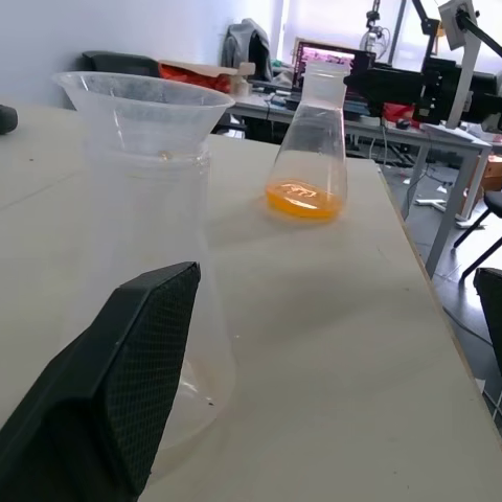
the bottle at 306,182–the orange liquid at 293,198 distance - 24 mm
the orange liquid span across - 39 mm
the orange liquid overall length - 86 mm
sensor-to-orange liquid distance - 454 mm
